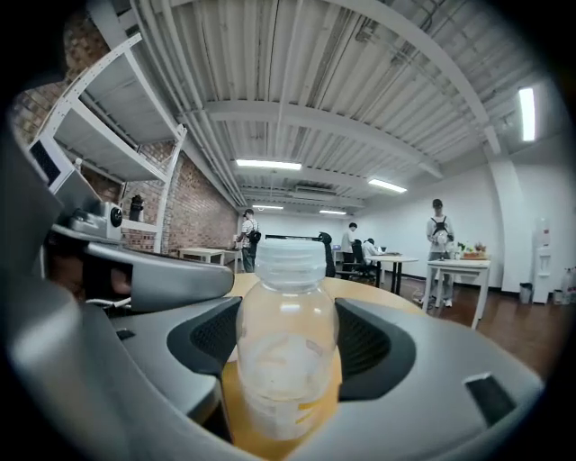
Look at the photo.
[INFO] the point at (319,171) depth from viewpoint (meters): 3.39
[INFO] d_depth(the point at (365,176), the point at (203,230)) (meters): 0.69
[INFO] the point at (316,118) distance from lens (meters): 1.62
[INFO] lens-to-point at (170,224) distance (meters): 1.69
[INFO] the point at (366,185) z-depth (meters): 3.59
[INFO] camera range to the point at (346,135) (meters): 1.80
